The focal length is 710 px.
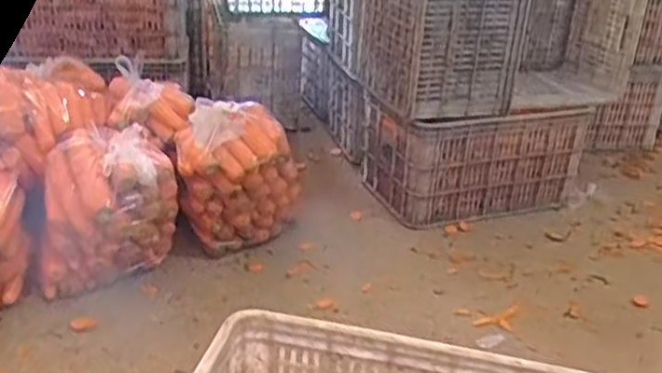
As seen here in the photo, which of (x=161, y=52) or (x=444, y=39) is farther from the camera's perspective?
(x=161, y=52)

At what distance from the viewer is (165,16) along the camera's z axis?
7.178ft

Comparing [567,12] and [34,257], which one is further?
[567,12]

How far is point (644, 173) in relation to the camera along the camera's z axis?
254.6 cm

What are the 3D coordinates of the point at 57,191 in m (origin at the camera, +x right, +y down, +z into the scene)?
(-0.559, 0.010, 1.445)

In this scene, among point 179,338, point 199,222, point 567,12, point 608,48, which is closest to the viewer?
point 179,338

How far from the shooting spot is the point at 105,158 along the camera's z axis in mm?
1458

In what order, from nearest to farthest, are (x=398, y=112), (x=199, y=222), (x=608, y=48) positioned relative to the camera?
(x=199, y=222) → (x=398, y=112) → (x=608, y=48)

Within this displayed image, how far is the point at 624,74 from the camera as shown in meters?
2.256

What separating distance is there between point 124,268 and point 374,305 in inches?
21.61

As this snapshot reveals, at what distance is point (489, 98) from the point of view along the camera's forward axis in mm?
1907

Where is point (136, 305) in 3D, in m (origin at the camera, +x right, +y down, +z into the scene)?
(-0.403, 0.247, 1.468)

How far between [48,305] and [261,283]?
442mm

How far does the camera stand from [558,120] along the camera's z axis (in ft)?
6.658

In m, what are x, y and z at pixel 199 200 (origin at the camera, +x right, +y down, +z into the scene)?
(-0.298, 0.033, 1.612)

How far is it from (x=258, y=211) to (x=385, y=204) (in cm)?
50.2

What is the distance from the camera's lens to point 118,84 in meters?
1.885

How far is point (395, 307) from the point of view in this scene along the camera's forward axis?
1.535m

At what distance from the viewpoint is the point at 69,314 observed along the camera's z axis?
1.425m

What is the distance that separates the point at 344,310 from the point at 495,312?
12.90 inches

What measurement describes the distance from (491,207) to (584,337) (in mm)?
629

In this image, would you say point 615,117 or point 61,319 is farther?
point 615,117

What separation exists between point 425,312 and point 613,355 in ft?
1.233
